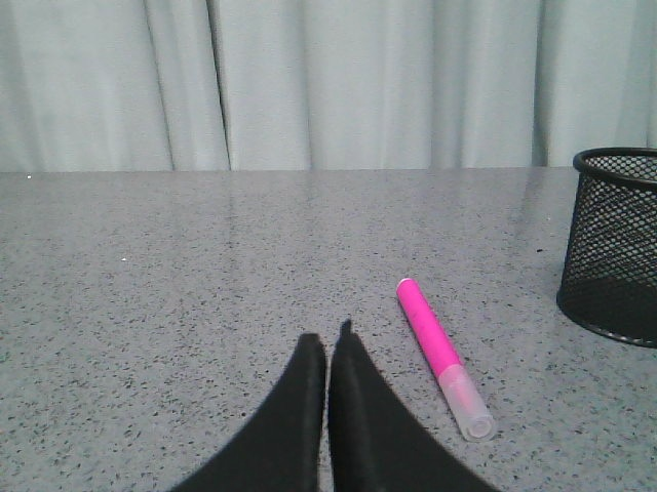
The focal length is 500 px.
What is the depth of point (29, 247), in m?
0.427
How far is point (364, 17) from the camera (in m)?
0.621
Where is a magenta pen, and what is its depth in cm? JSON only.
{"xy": [475, 422], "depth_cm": 22.3}
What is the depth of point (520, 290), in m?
0.351
